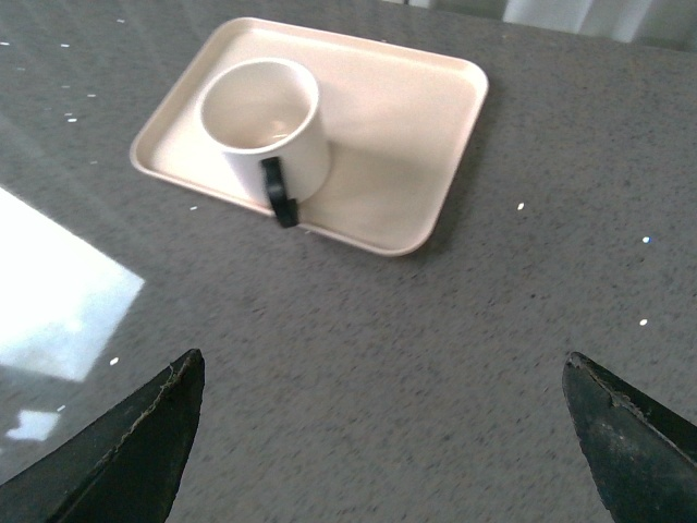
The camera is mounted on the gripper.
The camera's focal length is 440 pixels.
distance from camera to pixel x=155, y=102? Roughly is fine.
47 cm
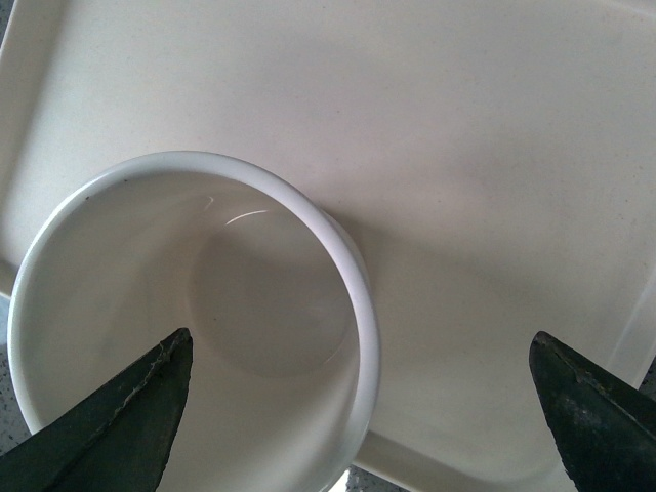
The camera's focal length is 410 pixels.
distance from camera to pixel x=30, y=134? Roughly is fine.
19 cm
